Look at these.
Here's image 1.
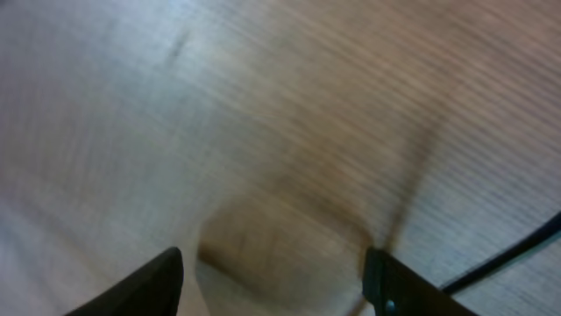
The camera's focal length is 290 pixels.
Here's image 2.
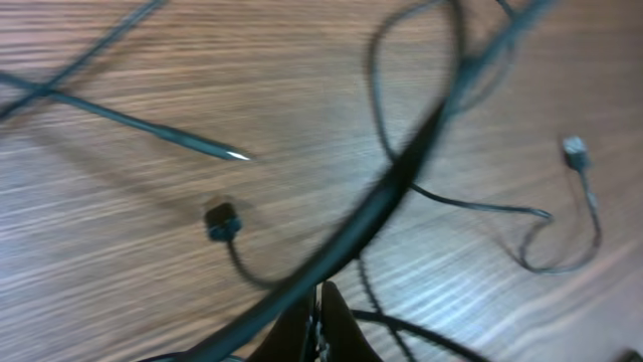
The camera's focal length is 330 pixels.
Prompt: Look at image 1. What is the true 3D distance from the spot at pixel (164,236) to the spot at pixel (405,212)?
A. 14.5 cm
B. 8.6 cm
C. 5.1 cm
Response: B

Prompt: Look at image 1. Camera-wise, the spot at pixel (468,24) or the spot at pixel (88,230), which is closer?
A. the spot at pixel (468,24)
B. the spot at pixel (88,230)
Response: A

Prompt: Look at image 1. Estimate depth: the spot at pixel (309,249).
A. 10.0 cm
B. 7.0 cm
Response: A

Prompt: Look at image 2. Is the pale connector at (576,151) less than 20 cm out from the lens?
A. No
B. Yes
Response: A

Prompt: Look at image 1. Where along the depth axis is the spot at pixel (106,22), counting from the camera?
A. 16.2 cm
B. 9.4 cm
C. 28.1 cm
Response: B

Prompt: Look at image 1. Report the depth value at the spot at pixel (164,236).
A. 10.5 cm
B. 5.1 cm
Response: A

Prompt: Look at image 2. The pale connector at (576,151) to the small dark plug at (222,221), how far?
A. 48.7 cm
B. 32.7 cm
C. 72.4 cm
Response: B

